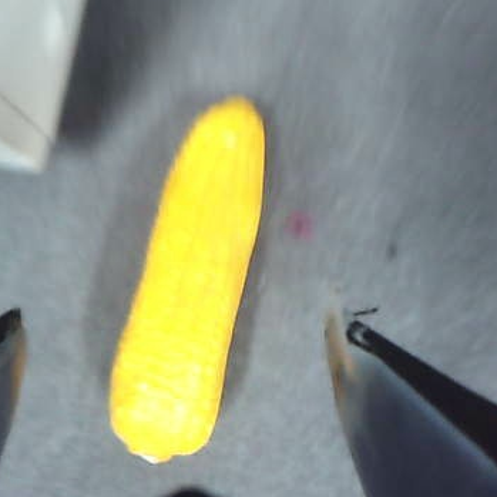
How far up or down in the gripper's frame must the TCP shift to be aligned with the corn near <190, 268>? 31 millimeters down
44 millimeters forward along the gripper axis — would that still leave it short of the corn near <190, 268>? Yep
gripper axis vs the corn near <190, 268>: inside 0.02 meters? Nope
